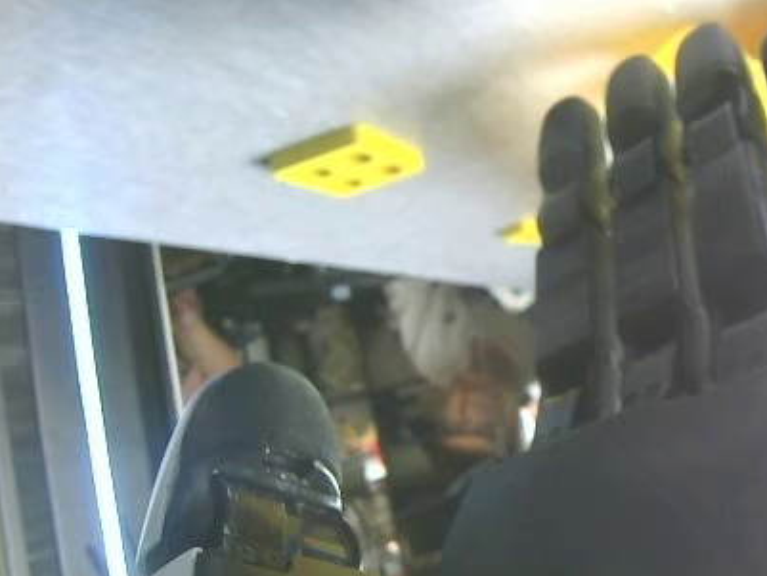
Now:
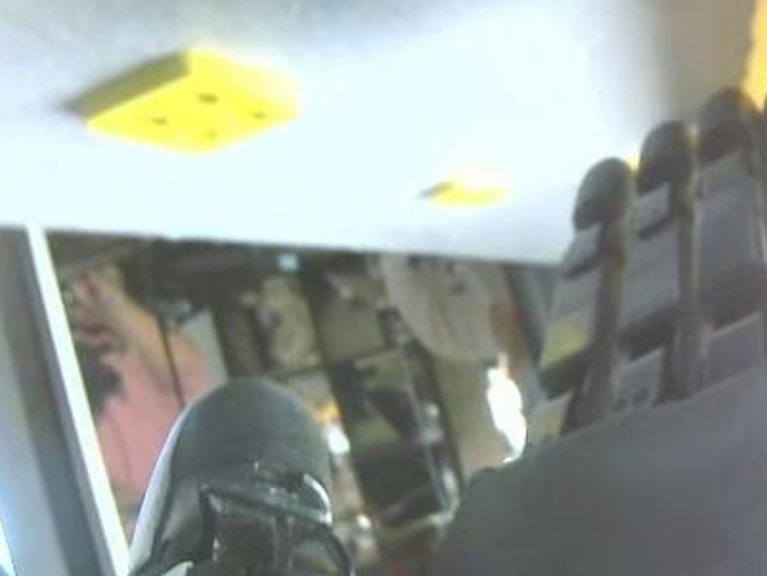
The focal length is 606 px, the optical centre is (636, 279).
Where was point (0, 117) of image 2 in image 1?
[216, 167]
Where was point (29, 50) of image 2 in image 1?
[254, 123]
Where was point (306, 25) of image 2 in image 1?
[442, 109]
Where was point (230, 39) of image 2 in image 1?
[387, 117]
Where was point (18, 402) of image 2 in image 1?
[137, 395]
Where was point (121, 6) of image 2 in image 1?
[324, 96]
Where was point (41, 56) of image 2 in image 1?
[260, 127]
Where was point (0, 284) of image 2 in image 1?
[132, 293]
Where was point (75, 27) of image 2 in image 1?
[290, 109]
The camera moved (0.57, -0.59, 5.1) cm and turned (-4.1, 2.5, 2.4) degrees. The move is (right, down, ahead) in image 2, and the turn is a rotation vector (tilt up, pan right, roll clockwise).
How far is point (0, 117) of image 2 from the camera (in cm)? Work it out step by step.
In image 1: (216, 167)
Lens distortion: too large to triangulate
Estimated depth ≈ 14.8 cm
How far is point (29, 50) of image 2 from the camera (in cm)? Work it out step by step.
In image 1: (254, 123)
Lens distortion: too large to triangulate
Estimated depth ≈ 13.2 cm
